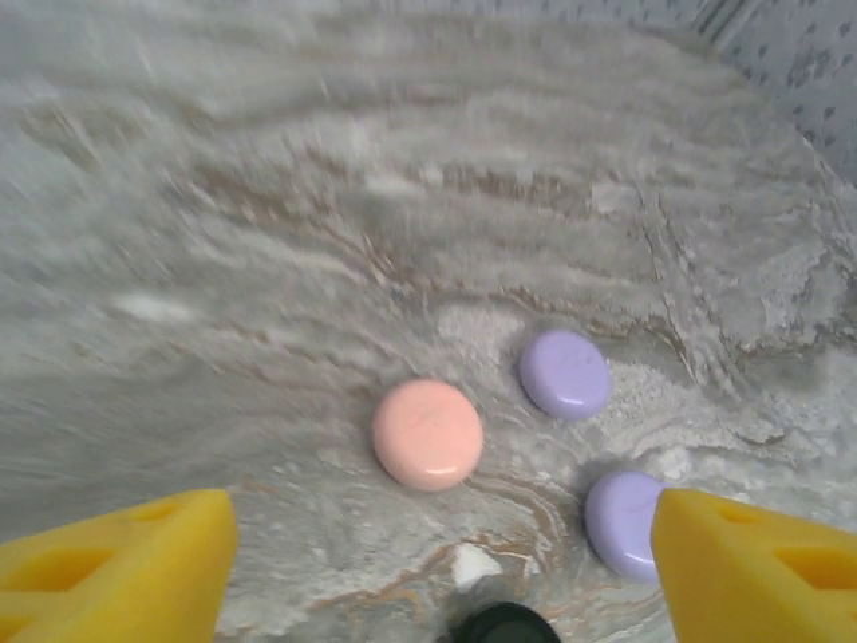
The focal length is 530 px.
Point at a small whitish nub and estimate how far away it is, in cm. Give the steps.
Pixel: (472, 563)
Endpoints: (452, 571), (490, 554)
Size in pixels = sqrt((490 - 452)^2 + (571 - 554)^2) = 42 px
Physical size ≈ 1.8 cm
Depth = focal length * physical size / size in pixels = 530 * 1.8 / 42 = 22.7 cm
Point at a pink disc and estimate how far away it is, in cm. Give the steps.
Pixel: (429, 433)
Endpoints: (387, 396), (468, 476)
Size in pixels = sqrt((468 - 387)^2 + (476 - 396)^2) = 114 px
Physical size ≈ 4.8 cm
Depth = focal length * physical size / size in pixels = 530 * 4.8 / 114 = 22.3 cm
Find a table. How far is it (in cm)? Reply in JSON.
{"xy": [268, 241], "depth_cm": 27.5}
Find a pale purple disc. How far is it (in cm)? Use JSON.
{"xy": [565, 373], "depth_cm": 26.8}
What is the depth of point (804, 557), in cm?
6.9
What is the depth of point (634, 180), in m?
0.420
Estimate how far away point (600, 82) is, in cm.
49.3
